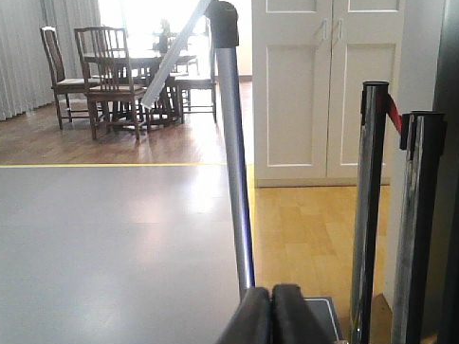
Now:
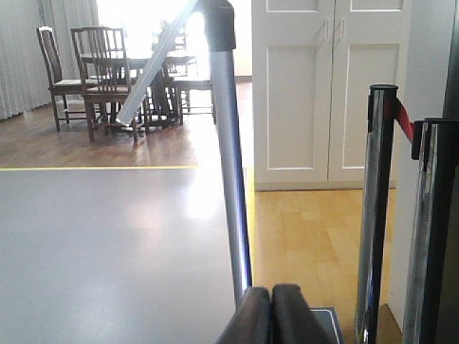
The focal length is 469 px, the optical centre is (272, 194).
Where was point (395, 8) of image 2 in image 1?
[392, 8]
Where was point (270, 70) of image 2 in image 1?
[270, 69]
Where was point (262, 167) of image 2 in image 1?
[262, 164]
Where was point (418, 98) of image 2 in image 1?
[412, 94]
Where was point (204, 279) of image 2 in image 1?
[205, 270]
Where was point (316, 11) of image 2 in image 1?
[314, 12]
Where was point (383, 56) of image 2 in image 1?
[380, 55]
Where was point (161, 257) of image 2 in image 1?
[164, 250]
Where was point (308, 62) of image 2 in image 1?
[307, 61]
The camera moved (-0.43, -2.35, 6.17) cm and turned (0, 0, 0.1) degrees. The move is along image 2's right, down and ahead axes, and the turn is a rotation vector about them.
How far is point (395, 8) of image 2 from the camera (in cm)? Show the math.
Same point in image 1: (392, 8)
Lens distortion: small
Without the rotation = (392, 8) rotated by (0, 0, -0.1) degrees = (392, 8)
Shift in x = 392 - 395 = -3 px, too small to triangulate
Depth ≈ 241.2 cm
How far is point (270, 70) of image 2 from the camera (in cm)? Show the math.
Same point in image 1: (270, 69)
Lens distortion: small
Without the rotation = (270, 69) rotated by (0, 0, -0.1) degrees = (270, 69)
Shift in y = 69 - 70 = -1 px, too small to triangulate
Depth ≈ 250.4 cm
